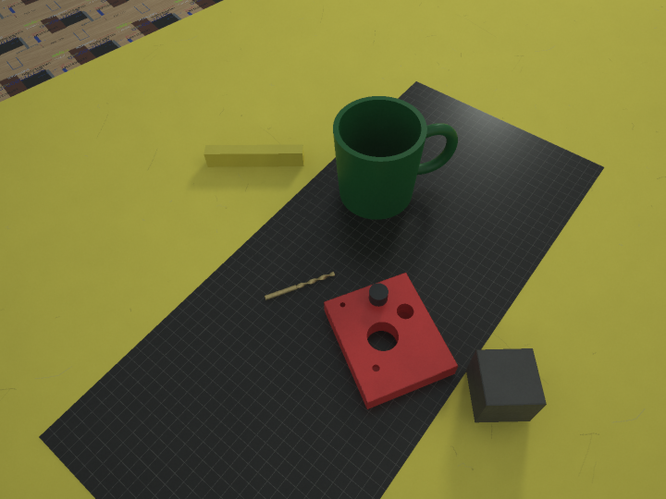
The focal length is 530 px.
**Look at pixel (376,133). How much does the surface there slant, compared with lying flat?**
87 deg

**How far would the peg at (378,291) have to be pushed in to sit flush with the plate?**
0.4 inches

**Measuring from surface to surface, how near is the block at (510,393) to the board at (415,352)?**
0.3 inches

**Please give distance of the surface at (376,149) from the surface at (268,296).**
6.9 inches

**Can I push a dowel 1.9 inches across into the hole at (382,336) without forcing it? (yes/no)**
no

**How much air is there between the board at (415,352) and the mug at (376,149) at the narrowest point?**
2.7 inches

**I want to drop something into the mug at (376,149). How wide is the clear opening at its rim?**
2.7 inches

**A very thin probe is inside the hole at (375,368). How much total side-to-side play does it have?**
0.2 inches

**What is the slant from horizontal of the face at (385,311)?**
0 deg

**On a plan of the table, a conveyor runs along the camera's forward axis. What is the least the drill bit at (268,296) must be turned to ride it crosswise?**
22 deg

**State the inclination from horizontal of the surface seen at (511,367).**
0 deg

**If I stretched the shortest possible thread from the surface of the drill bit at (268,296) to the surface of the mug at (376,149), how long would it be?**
2.6 inches

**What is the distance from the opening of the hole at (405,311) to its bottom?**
0.6 inches

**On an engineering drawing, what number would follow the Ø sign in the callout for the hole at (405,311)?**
0.5 inches

